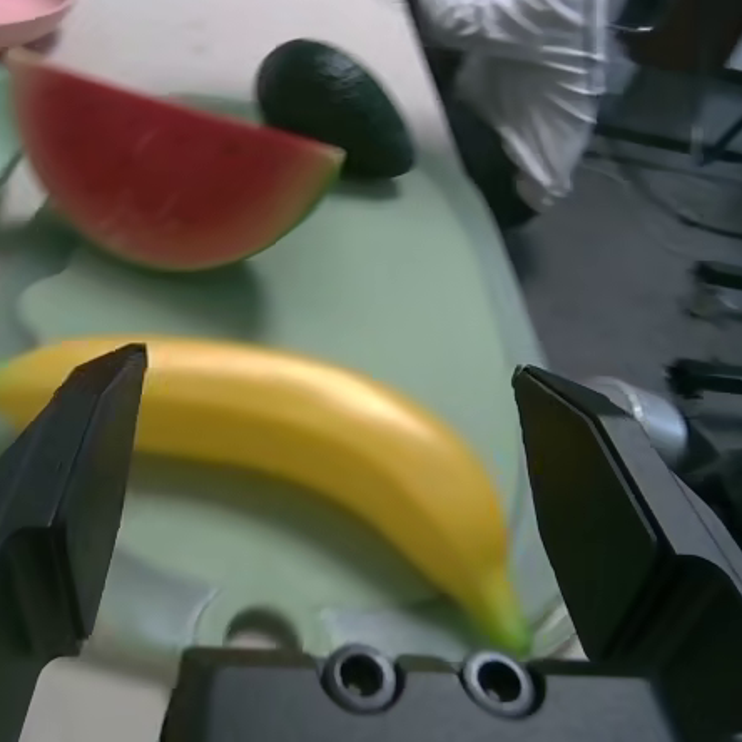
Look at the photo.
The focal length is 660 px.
* **the watermelon wedge width:** 5.7 centimeters
* **the watermelon wedge observed depth:** 22.6 centimeters
* **nearest pick (the banana, the avocado):** the banana
